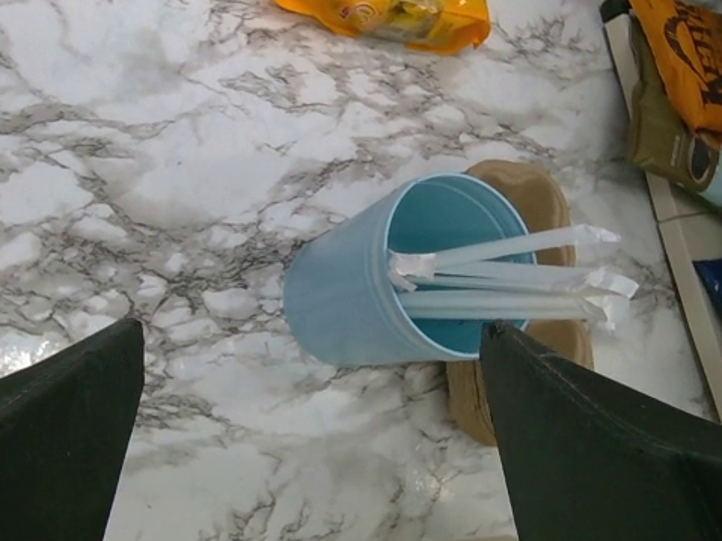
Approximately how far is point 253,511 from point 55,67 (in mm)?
340

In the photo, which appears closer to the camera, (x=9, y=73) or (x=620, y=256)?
(x=9, y=73)

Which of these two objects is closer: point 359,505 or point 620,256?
point 359,505

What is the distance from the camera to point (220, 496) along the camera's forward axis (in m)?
0.400

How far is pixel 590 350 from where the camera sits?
458 mm

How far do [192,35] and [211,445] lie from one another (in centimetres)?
30.8

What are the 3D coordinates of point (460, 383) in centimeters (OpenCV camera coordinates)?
(7.2, 8.2, 43.5)

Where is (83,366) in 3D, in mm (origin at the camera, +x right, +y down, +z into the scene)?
(-54, 19, 112)

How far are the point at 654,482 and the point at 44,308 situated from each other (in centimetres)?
38.4

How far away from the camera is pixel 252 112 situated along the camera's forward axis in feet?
1.509

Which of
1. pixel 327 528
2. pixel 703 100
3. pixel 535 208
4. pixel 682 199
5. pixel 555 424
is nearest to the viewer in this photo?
pixel 555 424

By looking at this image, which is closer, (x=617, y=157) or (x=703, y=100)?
(x=703, y=100)

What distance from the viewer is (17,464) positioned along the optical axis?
8.9cm

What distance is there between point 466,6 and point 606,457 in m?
0.488

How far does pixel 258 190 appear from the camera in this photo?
45.1cm

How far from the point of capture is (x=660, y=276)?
2.095 ft

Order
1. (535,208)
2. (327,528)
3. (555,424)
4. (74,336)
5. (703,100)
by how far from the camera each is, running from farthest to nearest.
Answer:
1. (703,100)
2. (535,208)
3. (327,528)
4. (74,336)
5. (555,424)

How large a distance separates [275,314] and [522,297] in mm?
188

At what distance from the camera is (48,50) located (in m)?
0.399

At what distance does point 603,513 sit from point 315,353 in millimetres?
363

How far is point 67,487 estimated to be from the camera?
4.15 inches

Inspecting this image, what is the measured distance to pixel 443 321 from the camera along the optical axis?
395 mm

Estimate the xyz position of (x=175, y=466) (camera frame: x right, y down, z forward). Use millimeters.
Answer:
(-124, 131, 390)
